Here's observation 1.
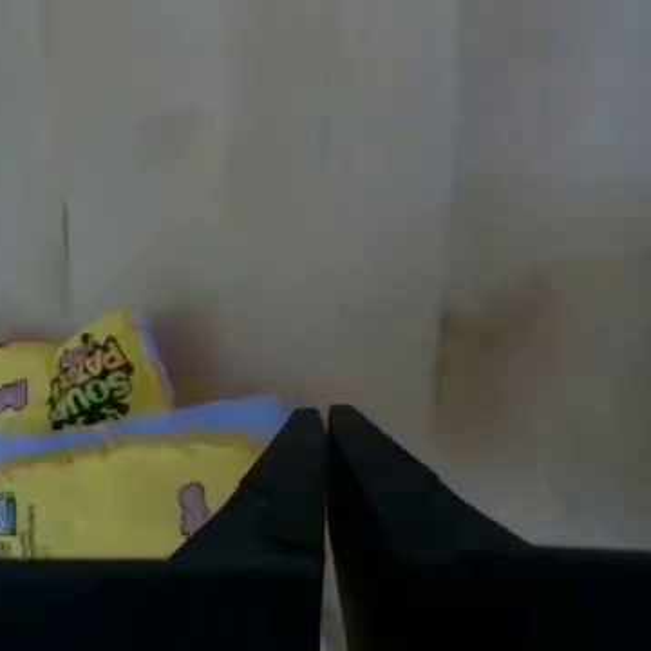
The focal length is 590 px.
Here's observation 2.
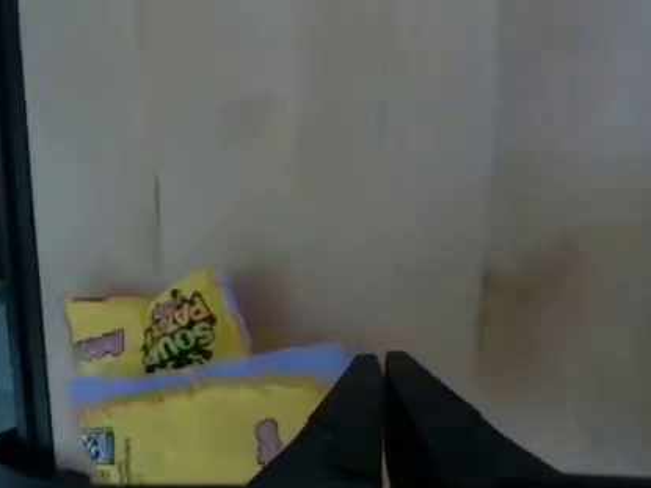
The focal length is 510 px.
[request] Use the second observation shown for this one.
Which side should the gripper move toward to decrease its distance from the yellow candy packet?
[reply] left
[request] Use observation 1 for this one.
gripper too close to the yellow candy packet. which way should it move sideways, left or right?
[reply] right
